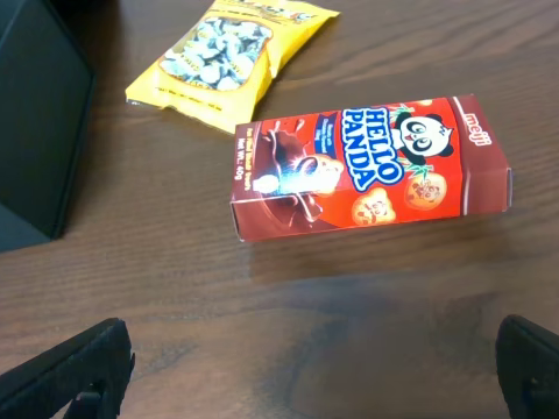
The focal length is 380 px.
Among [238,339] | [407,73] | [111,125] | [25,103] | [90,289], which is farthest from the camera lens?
[111,125]

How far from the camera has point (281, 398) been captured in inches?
7.00

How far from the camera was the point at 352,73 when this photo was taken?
0.958 ft

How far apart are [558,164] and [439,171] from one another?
97mm

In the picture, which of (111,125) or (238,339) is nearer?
(238,339)

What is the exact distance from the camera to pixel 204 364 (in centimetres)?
19.3

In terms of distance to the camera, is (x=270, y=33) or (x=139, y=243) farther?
(x=270, y=33)

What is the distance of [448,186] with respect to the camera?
0.181 m

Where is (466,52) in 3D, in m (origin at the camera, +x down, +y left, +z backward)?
(-0.122, -0.146, -0.282)

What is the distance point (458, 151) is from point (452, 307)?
7.9 cm

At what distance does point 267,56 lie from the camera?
0.291m

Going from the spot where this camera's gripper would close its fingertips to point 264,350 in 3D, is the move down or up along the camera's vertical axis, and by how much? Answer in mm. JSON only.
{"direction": "down", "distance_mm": 37}

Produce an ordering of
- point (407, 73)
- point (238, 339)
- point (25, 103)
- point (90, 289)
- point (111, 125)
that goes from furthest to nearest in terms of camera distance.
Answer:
point (111, 125) → point (407, 73) → point (25, 103) → point (90, 289) → point (238, 339)

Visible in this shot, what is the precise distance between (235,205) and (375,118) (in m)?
0.091

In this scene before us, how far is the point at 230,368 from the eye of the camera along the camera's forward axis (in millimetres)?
190

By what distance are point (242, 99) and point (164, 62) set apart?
2.96 inches

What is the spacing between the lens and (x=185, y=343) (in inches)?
7.91

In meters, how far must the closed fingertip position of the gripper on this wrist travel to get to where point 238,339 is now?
0.111

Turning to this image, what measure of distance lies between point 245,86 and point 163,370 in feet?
0.630

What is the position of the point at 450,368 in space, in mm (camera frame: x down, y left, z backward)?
(74, -79, -170)

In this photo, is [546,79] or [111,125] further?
[111,125]

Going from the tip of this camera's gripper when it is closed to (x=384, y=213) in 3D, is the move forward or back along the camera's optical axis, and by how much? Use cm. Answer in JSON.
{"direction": "forward", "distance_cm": 9.3}

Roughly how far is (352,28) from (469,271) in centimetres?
23.6

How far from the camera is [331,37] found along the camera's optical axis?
1.057 feet

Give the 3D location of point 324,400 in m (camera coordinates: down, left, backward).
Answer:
(0.089, -0.021, -0.174)

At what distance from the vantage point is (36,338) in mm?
220

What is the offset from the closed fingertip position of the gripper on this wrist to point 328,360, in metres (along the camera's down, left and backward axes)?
(0.039, -0.017, -0.088)
